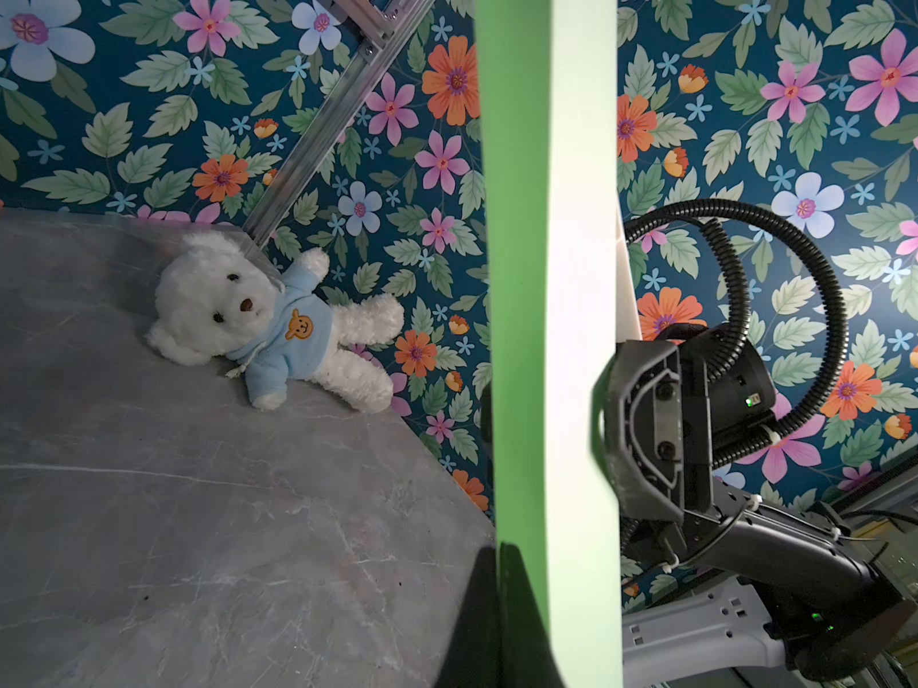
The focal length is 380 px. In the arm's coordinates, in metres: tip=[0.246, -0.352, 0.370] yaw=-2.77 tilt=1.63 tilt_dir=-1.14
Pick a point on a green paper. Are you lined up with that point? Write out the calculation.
Green paper: pixel (536, 298)
Going straight down, the gripper lands at: (505, 563)
Error right in the image ≈ -0.039 m (measured in the arm's xy plane; from this camera angle, the point appears right of the landing spot)
Error up in the image ≈ 0.005 m
Image right, in the arm's axes = (cos(yaw), sin(yaw)) = (cos(-2.77), sin(-2.77)) = (-0.932, -0.363)
Image up, in the arm's axes = (-sin(yaw), cos(yaw)) = (0.363, -0.932)
Move = error right × image right + error up × image up = -0.039 × (-0.932, -0.363) + 0.005 × (0.363, -0.932) = (0.038, 0.009) m
New position = tip + move = (0.246, -0.352) + (0.038, 0.009) = (0.284, -0.343) m
Length of the move = √(0.038² + 0.009²) = 0.039 m
Lined up (within 0.02 m)? 0.039 ≥ 0.02, so no
